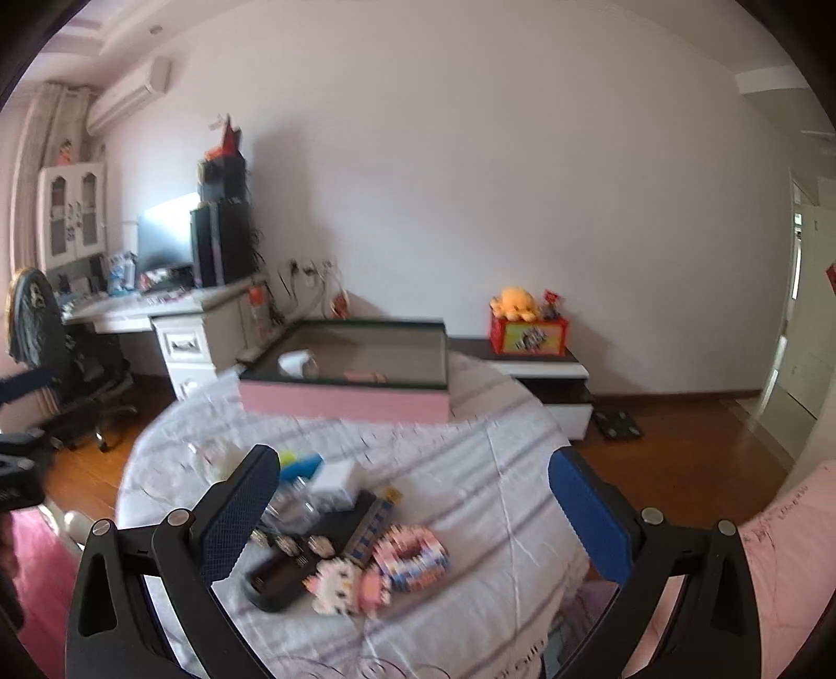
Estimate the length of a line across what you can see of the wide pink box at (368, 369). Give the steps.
Physical size ≈ 29.7 cm
Edges: (250, 365), (447, 373)
Size in the image = √((447 - 250)² + (373 - 365)²) = 197 px
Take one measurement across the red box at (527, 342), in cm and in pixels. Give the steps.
Physical size ≈ 14.1 cm
Edges: (527, 355), (529, 322)
Size in the image = √((529 - 527)² + (355 - 322)²) = 33 px
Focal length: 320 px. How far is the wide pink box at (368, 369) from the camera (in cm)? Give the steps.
Distance from the camera = focal length × physical size / size in the image = 320 × 29.7 / 197 = 48.2 cm
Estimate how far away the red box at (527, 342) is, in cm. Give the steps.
Distance from the camera = focal length × physical size / size in the image = 320 × 14.1 / 33 = 136.7 cm
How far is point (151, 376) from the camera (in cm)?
180.0
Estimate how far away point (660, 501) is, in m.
0.963
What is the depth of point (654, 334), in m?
1.454
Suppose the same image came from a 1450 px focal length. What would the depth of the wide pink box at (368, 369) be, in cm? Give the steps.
Distance from the camera = focal length × physical size / size in the image = 1450 × 29.7 / 197 = 218.6 cm
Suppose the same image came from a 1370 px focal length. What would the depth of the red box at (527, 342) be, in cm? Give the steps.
Distance from the camera = focal length × physical size / size in the image = 1370 × 14.1 / 33 = 585.4 cm
